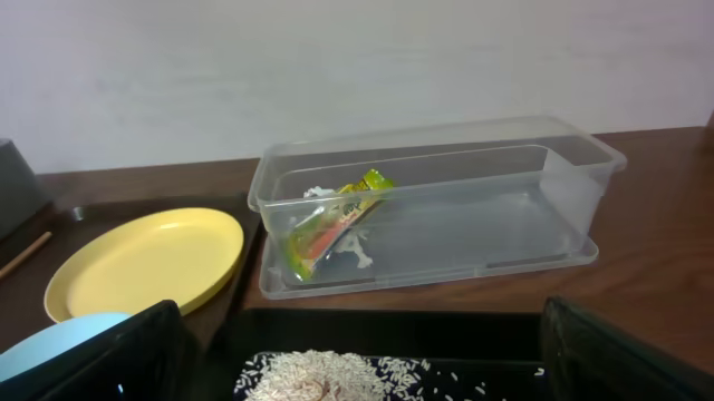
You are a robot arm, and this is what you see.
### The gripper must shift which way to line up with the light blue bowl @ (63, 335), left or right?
Left.

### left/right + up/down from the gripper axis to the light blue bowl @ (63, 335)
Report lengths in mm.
Left: 212 mm and down: 127 mm.

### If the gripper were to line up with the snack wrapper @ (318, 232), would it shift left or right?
Left.

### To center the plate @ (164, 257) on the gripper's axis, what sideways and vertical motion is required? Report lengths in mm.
Left: 210 mm and down: 153 mm.

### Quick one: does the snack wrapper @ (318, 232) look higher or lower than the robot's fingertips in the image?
Higher.

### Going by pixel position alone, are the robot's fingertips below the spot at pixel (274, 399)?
No.

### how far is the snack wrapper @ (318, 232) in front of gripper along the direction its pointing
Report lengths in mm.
219 mm.

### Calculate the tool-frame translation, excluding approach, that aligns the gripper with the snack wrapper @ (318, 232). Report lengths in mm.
Left: 34 mm and down: 95 mm.

